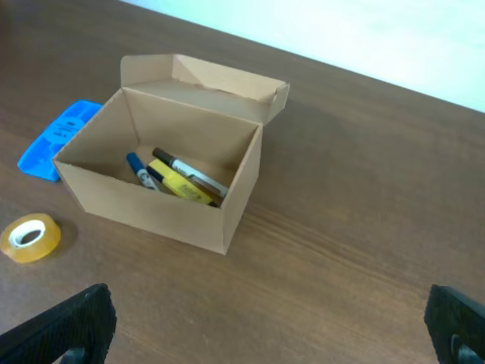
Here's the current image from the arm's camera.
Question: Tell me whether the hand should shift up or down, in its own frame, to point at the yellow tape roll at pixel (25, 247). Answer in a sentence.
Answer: Go down.

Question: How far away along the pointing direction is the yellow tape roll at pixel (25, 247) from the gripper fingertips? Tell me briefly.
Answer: 22.6 centimetres or so.

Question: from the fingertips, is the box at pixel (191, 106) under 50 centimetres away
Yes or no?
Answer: Yes.

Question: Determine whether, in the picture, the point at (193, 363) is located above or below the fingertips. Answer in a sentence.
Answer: The point at (193, 363) appears below the fingertips in the picture.

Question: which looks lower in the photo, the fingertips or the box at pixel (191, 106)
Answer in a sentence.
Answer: The fingertips are lower in the photo.

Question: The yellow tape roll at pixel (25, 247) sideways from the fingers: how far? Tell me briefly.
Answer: 27.8 centimetres to the left, more or less.

